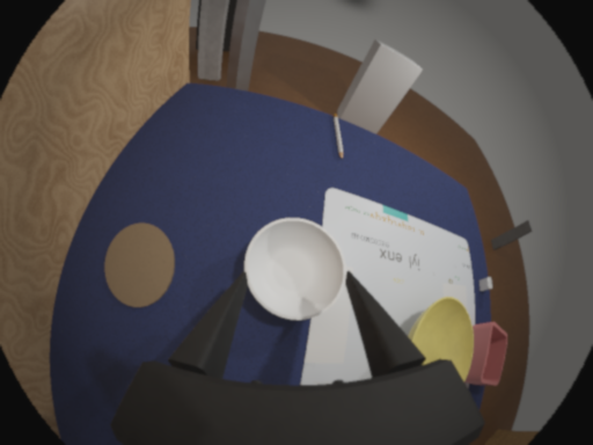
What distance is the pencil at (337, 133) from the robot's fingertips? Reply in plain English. The straight-line distance between the gripper tips and the pencil at (337, 133) is 30.7 centimeters.
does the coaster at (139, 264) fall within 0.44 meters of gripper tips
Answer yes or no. yes
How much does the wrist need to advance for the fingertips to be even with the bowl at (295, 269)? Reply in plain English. Moving straight along its axis, the tool tip reaches the level of the bowl at (295, 269) after 5.3 centimeters.
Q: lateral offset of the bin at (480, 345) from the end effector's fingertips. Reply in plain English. To be in line with the bin at (480, 345), the fingertips should slide 36.4 centimeters right.
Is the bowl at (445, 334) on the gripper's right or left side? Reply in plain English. Compared with the jaws, the bowl at (445, 334) is off to the right.
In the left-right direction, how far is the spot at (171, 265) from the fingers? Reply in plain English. Compared with the fingertips, the spot at (171, 265) sits off to the side by 14.1 centimeters left.
